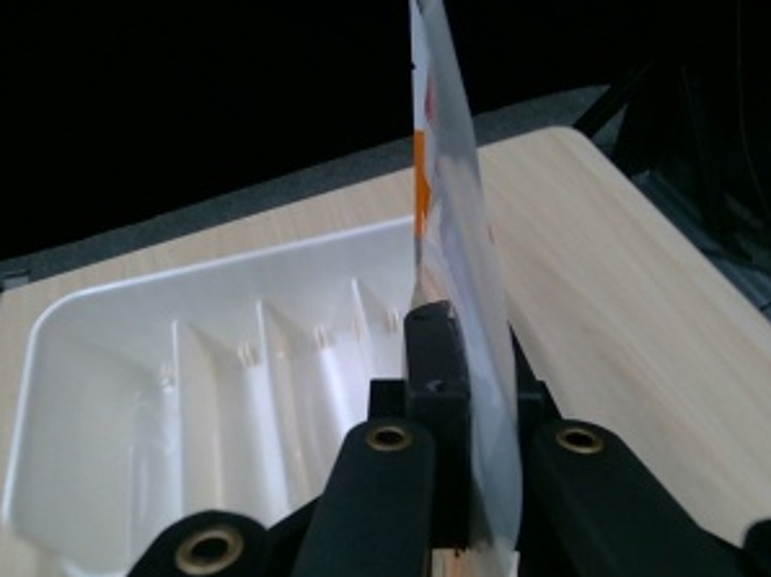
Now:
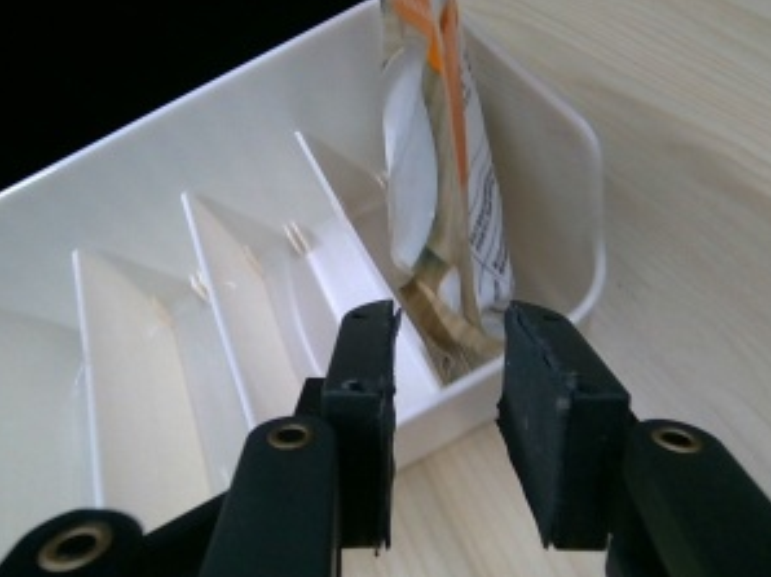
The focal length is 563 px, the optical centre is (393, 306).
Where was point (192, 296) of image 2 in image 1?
[236, 361]
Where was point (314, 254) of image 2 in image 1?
[330, 350]
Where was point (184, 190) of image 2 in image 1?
[260, 297]
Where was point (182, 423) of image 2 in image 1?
[224, 455]
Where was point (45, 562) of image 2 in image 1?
on the gripper
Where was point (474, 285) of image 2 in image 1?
hidden
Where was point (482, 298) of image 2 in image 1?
hidden
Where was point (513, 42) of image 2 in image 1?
[492, 216]
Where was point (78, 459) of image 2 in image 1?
[138, 466]
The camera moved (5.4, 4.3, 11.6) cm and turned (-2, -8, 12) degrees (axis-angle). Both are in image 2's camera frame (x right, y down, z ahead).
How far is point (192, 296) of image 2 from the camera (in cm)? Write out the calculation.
In image 1: (236, 361)
Lens distortion: small
Corrected for the turn = (236, 361) rotated by (2, 8, -12) degrees = (330, 363)
Shift in x = 330 - 192 = 138 px
Pixels from centre = 330 - 393 = -63 px
Depth = (focal length * move right - pixels from centre * move ahead) / shift = (563 * 5.4 - (-63) * 11.6) / 138 = (3040.2 - (-730.8)) / 138 = 3771 / 138 = 27.3 cm
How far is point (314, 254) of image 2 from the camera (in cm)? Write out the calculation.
In image 1: (330, 350)
Lens distortion: small
Corrected for the turn = (330, 350) rotated by (2, 8, -12) degrees = (417, 334)
Shift in x = 417 - 314 = 103 px
Pixels from centre = 417 - 393 = 24 px
Depth = (focal length * move right - pixels from centre * move ahead) / shift = (563 * 5.4 - 24 * 11.6) / 103 = (3040.2 - 278.4) / 103 = 2761.8 / 103 = 26.8 cm
